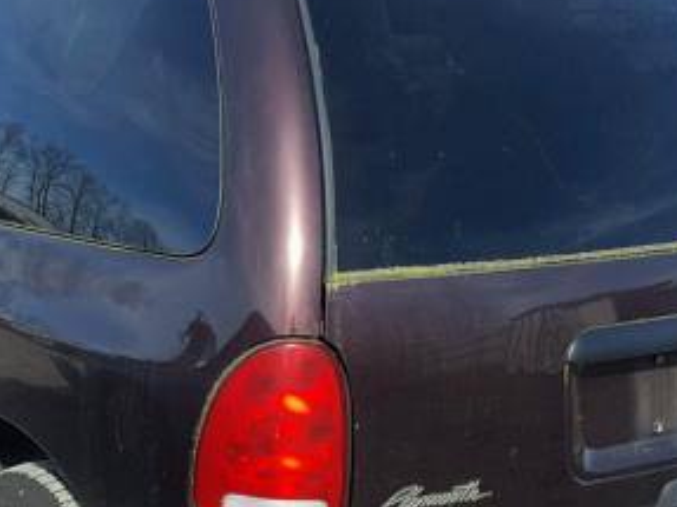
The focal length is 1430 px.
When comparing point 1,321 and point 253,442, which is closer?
point 253,442

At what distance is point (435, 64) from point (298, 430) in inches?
28.0

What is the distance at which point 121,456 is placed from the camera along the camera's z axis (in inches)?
101

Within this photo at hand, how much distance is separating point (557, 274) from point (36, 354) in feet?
3.29

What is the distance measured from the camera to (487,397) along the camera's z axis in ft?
8.13

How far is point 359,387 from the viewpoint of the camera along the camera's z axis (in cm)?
237

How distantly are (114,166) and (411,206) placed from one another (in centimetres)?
60

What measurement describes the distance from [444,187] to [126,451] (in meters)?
0.74

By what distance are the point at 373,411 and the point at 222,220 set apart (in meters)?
0.42

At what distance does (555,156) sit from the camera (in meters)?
2.64

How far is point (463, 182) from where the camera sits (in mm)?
2506

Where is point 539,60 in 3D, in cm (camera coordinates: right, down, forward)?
(38, -36, 270)

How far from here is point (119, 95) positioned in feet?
8.97

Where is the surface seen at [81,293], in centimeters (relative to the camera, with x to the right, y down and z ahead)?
(-48, 7, 265)

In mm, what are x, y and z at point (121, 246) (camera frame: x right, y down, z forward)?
(-399, -13, 2610)

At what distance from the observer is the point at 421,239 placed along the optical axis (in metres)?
2.44

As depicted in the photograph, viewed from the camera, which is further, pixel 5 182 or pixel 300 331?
pixel 5 182

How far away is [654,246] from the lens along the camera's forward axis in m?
2.69

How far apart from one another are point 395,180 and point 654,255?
1.83 ft

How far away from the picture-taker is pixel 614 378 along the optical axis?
8.69 ft
